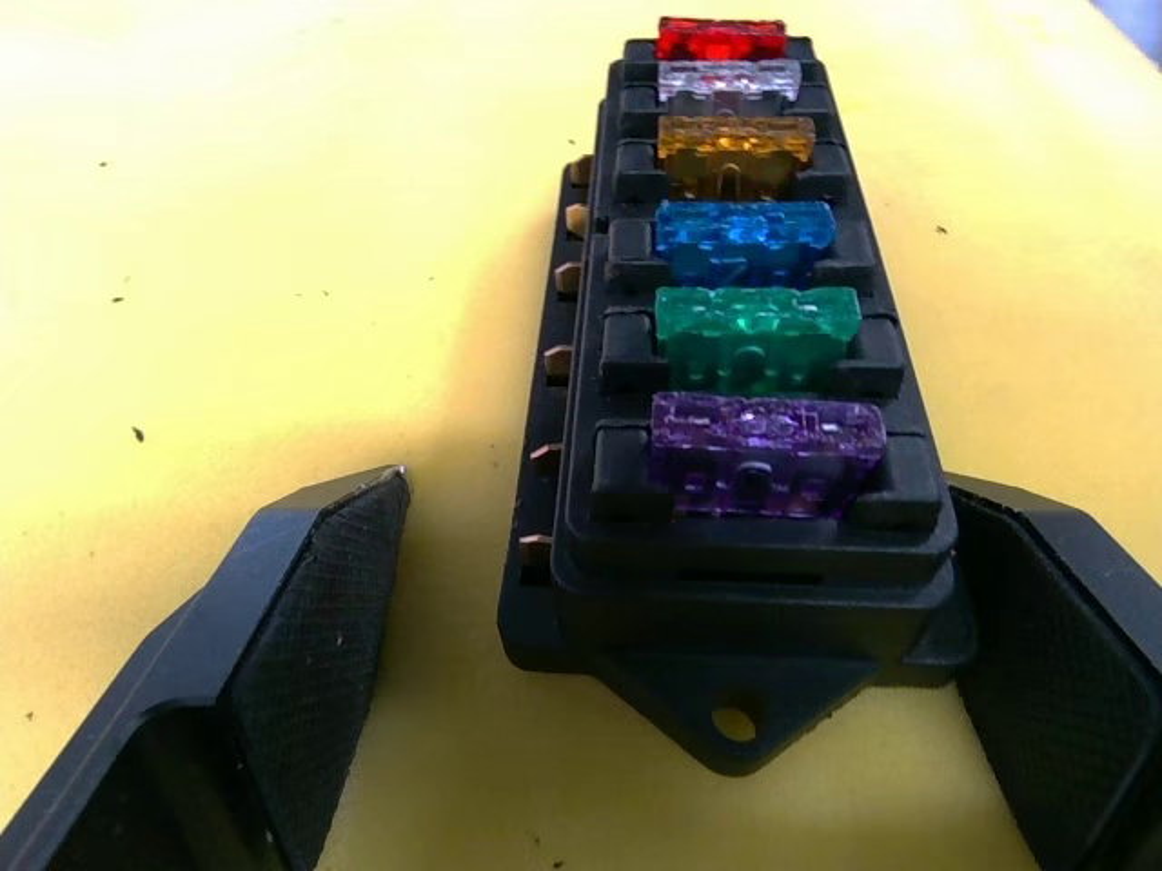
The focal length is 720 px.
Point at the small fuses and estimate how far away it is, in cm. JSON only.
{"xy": [745, 273], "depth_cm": 9.7}
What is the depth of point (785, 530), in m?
0.074
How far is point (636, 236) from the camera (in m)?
0.101
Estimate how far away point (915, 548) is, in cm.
7.1
